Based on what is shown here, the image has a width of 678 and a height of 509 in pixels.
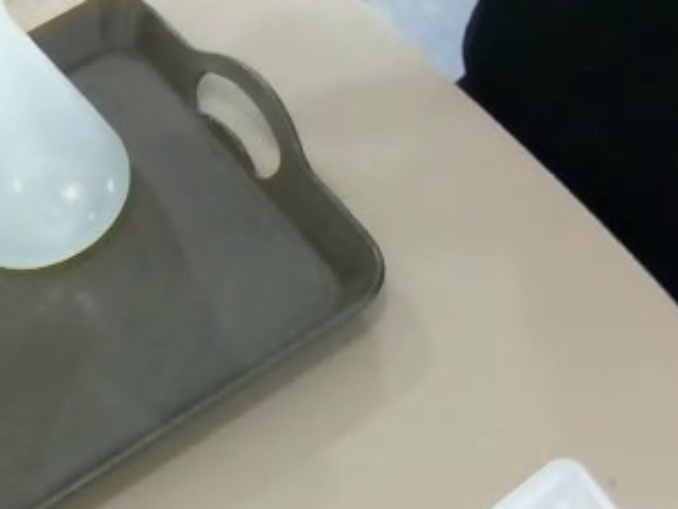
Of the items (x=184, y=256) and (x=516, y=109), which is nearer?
(x=184, y=256)

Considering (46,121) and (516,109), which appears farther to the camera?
(516,109)

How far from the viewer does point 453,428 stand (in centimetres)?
37.9

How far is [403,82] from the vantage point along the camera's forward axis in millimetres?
496

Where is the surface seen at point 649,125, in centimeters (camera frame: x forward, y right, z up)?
(44.7, 17.8, 7.7)

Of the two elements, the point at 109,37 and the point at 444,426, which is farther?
the point at 109,37

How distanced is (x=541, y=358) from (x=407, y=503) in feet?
0.33

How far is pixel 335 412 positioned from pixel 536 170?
184 mm

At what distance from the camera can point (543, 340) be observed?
403 millimetres

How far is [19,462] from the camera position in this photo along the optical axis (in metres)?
0.36

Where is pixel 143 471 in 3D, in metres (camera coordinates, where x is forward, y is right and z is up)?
(0.369, -0.092, -0.102)

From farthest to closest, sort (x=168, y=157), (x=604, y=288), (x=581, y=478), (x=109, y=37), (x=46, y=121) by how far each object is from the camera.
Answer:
(x=109, y=37) > (x=168, y=157) > (x=604, y=288) > (x=46, y=121) > (x=581, y=478)

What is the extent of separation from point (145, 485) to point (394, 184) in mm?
210

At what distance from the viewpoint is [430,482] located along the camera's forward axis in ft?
1.20

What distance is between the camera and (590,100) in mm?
477

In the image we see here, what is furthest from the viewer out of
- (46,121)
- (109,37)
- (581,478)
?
(109,37)

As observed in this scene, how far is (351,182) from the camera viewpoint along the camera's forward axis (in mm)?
456

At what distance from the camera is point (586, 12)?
0.45 meters

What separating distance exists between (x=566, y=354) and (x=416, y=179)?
0.13 metres

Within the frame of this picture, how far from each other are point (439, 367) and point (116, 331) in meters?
0.16

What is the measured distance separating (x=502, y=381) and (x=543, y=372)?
2.2cm

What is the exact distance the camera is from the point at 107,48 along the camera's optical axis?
0.51 m

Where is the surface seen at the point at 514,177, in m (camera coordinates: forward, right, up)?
(0.456, 0.099, 0.044)
